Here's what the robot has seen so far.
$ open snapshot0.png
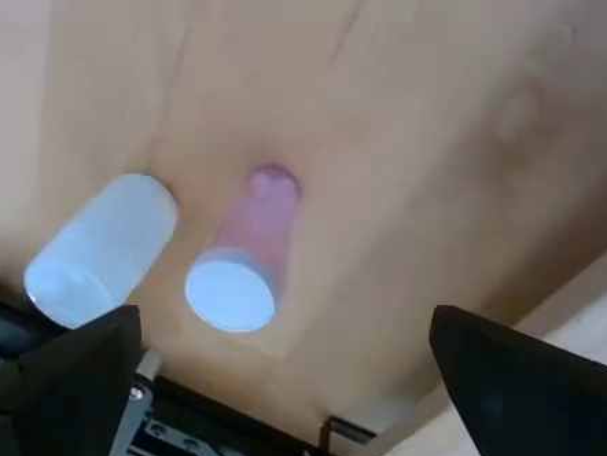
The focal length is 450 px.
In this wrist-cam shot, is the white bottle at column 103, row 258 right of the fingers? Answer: nope
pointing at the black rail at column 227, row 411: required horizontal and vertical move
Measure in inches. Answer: 0.8 inches to the left / 5.0 inches down
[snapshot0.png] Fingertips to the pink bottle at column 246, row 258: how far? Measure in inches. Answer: about 0.9 inches
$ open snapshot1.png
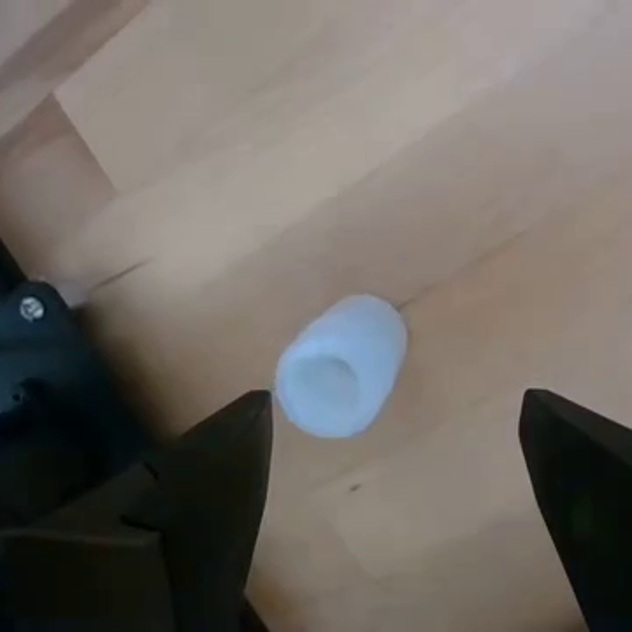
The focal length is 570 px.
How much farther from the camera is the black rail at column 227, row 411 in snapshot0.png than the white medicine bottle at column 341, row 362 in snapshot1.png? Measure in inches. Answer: 4.2 inches
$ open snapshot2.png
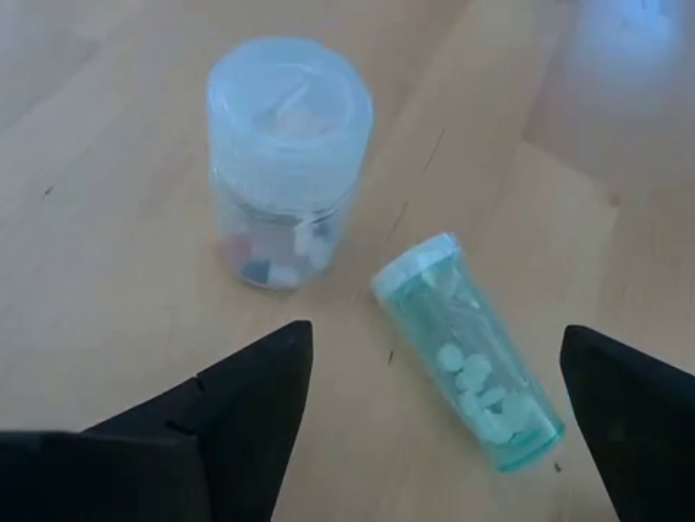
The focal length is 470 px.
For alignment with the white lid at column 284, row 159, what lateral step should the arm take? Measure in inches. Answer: 1.2 inches to the left
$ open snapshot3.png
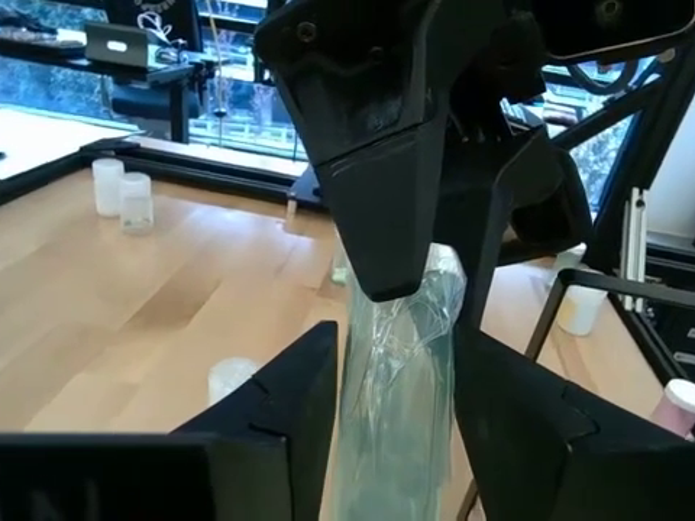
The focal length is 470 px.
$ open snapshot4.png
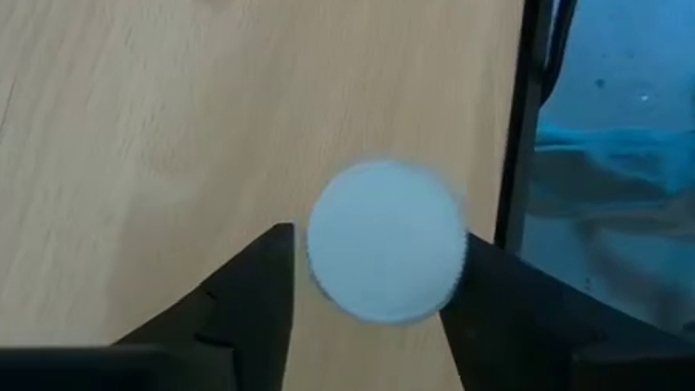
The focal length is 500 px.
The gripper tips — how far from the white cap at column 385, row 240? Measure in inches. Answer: about 1.0 inches
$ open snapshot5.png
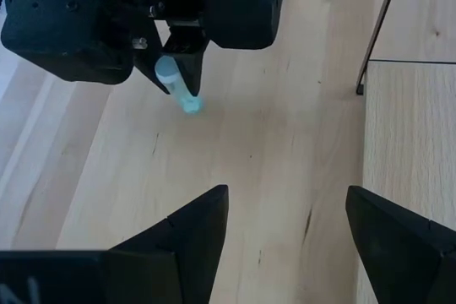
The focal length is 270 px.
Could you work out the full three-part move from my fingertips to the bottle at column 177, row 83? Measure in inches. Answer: 3.3 inches to the left / 1.3 inches up / 5.7 inches forward
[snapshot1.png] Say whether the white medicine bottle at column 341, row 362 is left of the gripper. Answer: yep
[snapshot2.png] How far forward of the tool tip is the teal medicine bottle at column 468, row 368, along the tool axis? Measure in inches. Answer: about 0.6 inches
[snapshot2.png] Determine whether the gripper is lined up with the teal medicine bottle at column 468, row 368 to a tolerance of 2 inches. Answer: yep
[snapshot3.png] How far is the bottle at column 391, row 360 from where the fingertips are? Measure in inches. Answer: about 0.5 inches
